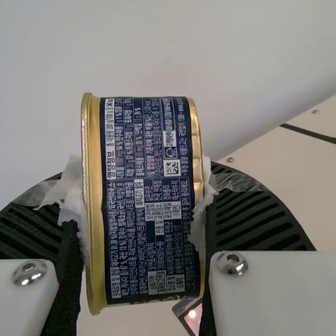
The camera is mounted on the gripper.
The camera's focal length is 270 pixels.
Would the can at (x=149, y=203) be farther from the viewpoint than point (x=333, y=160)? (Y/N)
N.

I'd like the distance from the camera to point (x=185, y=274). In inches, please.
4.1 inches.

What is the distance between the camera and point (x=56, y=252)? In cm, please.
8.1 centimeters.

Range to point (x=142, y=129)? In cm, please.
10.4 centimeters.

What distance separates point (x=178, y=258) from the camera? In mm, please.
103 millimeters.

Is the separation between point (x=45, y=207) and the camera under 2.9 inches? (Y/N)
N.

